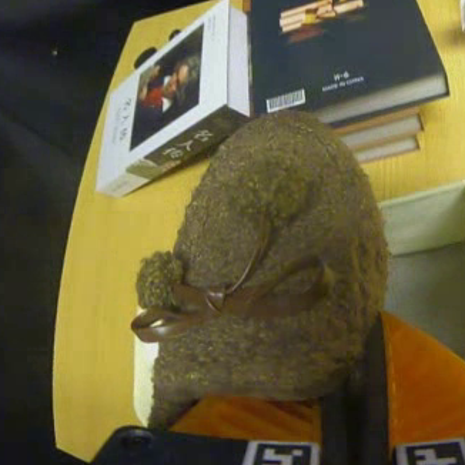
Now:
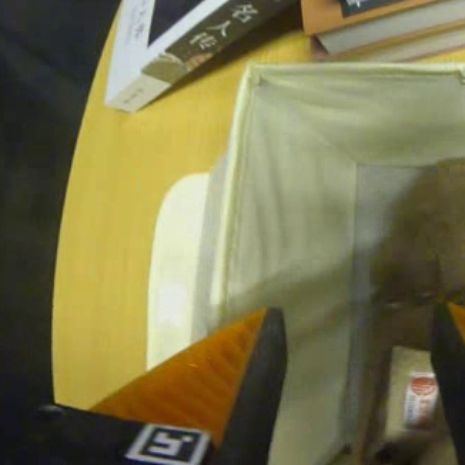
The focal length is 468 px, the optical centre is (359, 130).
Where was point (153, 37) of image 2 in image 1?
[133, 144]
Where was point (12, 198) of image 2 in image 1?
[11, 255]
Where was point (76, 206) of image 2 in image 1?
[74, 270]
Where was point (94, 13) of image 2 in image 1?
[83, 99]
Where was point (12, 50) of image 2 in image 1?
[8, 122]
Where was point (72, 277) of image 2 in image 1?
[71, 327]
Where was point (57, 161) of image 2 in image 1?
[50, 224]
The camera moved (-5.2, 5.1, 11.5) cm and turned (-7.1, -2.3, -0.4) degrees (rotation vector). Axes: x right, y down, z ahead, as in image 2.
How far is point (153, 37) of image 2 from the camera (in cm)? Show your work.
Match in image 1: (133, 144)
Lens distortion: too large to triangulate
Estimated depth: about 40.7 cm
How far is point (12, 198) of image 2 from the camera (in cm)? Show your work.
Match in image 1: (11, 255)
Lens distortion: too large to triangulate
Estimated depth: about 66.3 cm
